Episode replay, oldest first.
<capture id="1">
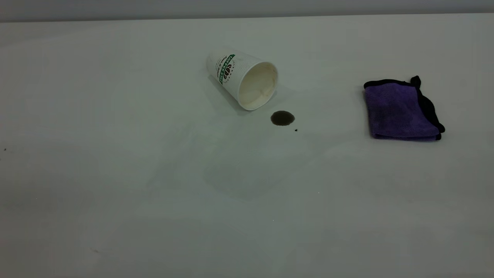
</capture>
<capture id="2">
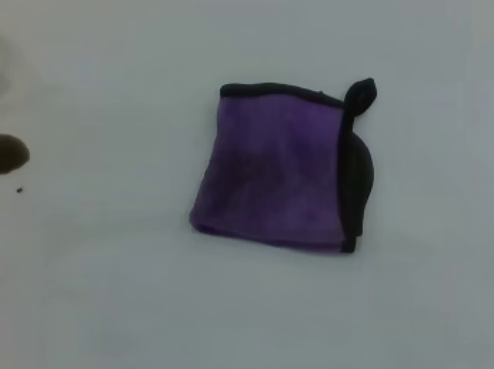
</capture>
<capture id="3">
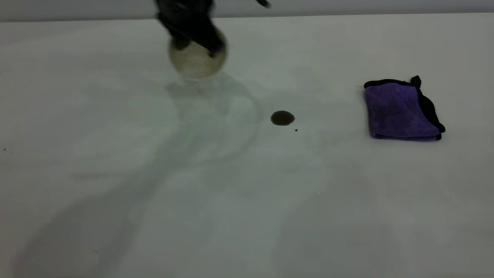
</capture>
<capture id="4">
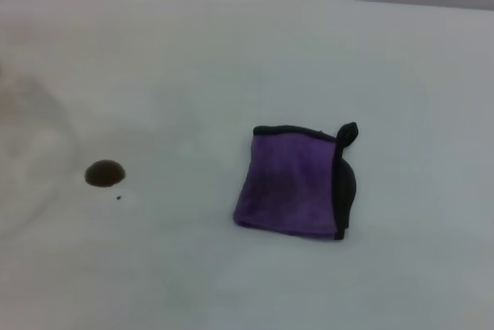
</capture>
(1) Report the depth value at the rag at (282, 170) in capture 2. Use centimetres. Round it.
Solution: 58cm
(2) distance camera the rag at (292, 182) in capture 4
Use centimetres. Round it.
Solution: 58cm
